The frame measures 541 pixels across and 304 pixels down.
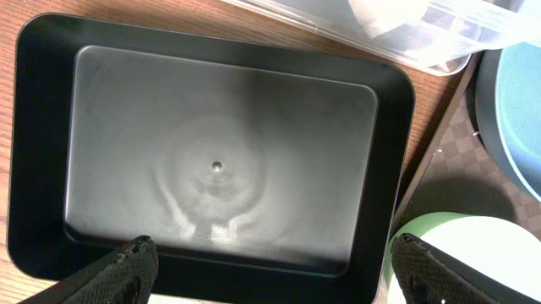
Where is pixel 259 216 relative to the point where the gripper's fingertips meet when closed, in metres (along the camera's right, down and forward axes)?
(-0.010, 0.021, 0.139)

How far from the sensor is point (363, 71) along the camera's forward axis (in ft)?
0.665

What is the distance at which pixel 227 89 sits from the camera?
223 mm

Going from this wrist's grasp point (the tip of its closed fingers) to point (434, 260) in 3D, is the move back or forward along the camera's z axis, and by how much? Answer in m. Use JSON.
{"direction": "back", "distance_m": 0.026}

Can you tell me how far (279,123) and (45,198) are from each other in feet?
0.638

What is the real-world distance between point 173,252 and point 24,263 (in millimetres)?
102

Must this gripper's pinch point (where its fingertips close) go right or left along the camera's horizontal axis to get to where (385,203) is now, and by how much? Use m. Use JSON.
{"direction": "right", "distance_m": 0.085}

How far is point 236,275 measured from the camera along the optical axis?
22.7cm

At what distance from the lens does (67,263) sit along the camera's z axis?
21.5cm

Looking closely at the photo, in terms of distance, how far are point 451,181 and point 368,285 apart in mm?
111

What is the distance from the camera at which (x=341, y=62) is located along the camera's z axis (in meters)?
0.196

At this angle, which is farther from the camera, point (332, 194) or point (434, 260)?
point (332, 194)

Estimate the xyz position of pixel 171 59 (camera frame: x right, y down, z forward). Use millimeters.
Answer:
(-82, -75, 221)

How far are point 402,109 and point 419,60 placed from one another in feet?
0.162

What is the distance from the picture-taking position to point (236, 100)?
22.4 centimetres

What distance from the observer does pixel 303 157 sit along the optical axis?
22.9cm

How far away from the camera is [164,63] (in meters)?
0.221

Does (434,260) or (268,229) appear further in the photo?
(268,229)

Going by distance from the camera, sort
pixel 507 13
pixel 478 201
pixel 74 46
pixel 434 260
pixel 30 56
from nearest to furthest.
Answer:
1. pixel 434 260
2. pixel 507 13
3. pixel 30 56
4. pixel 74 46
5. pixel 478 201

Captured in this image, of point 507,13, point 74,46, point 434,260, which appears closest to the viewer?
point 434,260

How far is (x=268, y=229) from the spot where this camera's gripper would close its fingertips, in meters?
0.144

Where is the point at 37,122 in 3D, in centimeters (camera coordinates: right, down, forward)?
(-17.2, -2.2, 19.9)

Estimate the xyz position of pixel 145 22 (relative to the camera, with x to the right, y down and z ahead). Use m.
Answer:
(-0.101, -0.105, 0.218)

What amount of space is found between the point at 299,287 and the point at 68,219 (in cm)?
20.4

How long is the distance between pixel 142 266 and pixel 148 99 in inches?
6.62

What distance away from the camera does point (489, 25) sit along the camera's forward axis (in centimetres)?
13.3
